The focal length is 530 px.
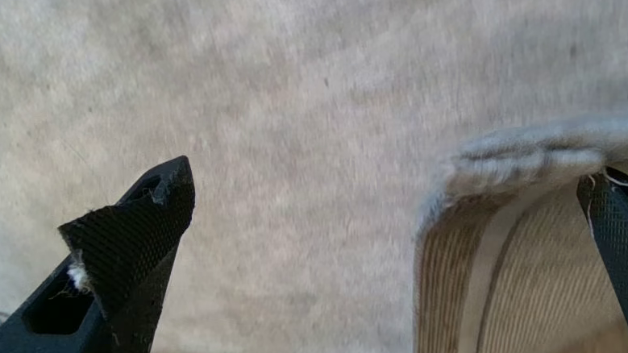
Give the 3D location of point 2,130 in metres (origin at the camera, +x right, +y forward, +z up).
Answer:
(-0.386, 0.677, 0.057)

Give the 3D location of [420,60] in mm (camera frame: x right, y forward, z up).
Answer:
(67, 329, 72)

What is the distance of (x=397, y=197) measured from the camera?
1.290 ft

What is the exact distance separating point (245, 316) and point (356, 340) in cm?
15.3

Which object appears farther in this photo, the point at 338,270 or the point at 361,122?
the point at 338,270

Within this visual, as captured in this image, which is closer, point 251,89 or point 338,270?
point 251,89

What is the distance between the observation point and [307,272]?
50.0 centimetres

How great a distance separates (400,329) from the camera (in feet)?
1.53

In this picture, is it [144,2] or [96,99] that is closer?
[144,2]

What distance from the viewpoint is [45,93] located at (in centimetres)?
58.2

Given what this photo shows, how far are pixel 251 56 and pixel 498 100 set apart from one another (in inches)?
7.31

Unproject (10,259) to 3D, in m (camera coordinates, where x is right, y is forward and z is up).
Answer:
(-0.504, 0.898, -0.139)

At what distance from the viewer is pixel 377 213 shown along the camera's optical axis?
412mm

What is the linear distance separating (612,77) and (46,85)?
21.01 inches

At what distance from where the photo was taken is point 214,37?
0.41 meters

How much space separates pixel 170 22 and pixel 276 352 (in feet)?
1.25

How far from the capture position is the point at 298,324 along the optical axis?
0.55 m

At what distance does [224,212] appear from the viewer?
0.52m

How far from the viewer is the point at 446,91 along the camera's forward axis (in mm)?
329

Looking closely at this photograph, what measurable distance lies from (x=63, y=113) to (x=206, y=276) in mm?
235

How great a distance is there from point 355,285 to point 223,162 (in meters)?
0.16

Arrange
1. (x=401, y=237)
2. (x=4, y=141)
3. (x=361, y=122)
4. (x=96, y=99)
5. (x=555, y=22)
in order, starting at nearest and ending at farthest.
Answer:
(x=555, y=22)
(x=361, y=122)
(x=401, y=237)
(x=96, y=99)
(x=4, y=141)

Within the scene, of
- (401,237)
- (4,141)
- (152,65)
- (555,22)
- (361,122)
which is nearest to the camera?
(555,22)
